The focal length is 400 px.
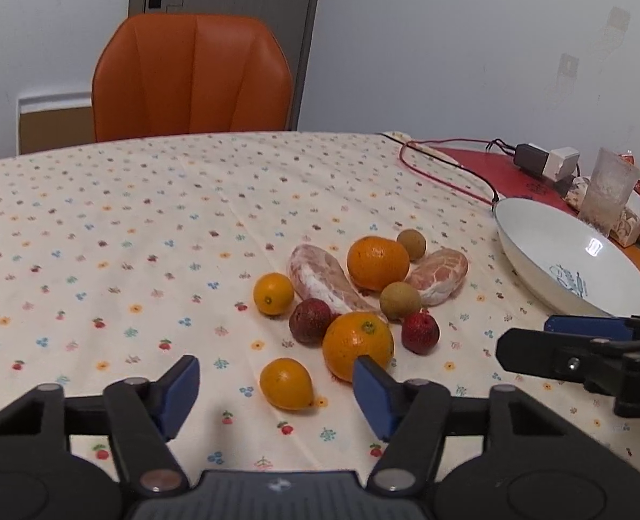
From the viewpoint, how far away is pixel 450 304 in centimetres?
29.3

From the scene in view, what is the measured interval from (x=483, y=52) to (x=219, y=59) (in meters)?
0.76

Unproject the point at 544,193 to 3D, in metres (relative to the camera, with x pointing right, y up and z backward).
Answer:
(0.398, 0.117, -0.615)

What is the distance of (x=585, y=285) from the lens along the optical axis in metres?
0.36

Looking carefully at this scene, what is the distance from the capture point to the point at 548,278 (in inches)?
11.24

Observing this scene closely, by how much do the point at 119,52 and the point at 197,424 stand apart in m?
0.90

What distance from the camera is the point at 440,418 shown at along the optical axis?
83 mm

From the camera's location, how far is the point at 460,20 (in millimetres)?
1038

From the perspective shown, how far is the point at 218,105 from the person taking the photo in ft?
3.05

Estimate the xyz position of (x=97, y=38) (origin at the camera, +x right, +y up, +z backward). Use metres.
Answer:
(-0.935, 0.976, -1.333)

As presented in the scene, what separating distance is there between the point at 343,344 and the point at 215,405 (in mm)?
73

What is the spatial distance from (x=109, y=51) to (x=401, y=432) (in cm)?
97.4

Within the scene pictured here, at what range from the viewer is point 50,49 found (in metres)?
1.24

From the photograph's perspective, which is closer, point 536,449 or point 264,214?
point 536,449

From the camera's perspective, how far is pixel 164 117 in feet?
2.94

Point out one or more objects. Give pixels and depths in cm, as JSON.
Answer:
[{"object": "plastic cup", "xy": [612, 188], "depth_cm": 45.1}, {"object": "white bowl", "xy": [546, 255], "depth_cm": 39.0}, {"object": "orange chair", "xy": [189, 77], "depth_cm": 88.8}, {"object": "charger", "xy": [546, 160], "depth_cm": 63.5}]

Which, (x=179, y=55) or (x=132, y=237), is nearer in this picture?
(x=132, y=237)

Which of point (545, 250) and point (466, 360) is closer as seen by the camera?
point (466, 360)
